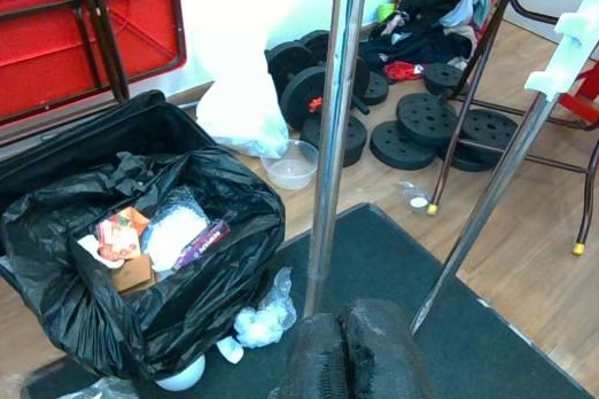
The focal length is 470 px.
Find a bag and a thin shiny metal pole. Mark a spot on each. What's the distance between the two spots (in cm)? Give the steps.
Bag: at (56, 188), depth ≈ 89.0 cm
Thin shiny metal pole: at (541, 107), depth ≈ 42.6 cm
Difference across the image ≈ 71.4 cm
Depth difference = 89.0 − 42.6 = 46.4 cm
Total distance = √(difference across the image² + depth difference²) = √(71.4² + 46.4²) = 85.2 cm
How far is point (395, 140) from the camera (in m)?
1.472
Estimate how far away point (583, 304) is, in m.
1.226
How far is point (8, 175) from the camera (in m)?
0.840
